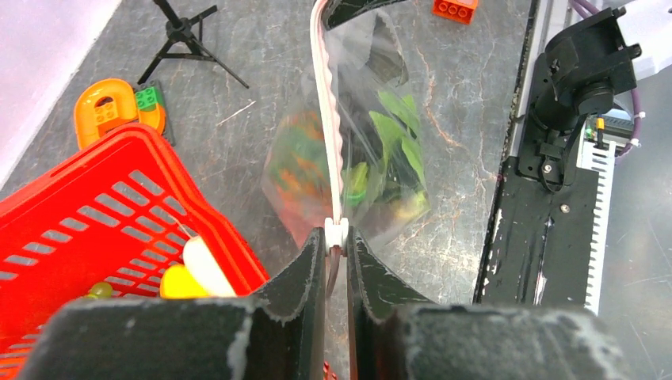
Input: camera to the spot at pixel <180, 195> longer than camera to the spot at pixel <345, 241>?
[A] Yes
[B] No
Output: A
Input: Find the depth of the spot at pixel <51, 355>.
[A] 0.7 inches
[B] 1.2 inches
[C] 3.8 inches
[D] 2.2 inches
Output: B
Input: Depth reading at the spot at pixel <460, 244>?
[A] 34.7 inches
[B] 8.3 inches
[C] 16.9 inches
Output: C
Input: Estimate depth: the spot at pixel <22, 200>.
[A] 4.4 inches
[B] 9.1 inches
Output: B
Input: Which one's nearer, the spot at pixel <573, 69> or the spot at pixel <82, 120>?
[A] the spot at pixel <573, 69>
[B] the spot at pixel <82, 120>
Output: A
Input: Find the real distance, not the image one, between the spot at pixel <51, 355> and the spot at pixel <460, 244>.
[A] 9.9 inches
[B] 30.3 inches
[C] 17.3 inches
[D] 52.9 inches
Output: C
